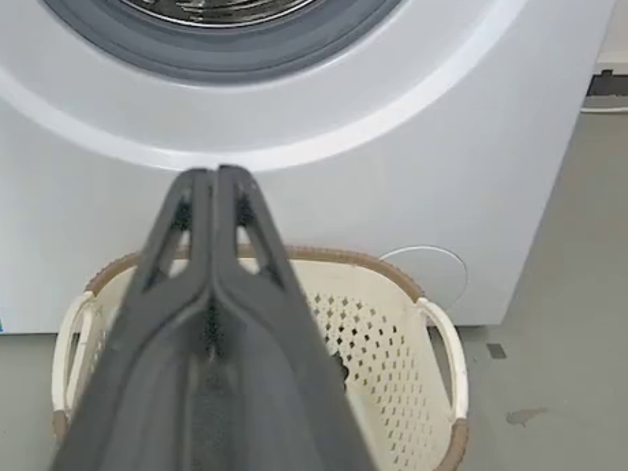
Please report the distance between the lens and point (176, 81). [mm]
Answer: 534 mm, roughly.
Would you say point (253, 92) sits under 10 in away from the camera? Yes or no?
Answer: No.
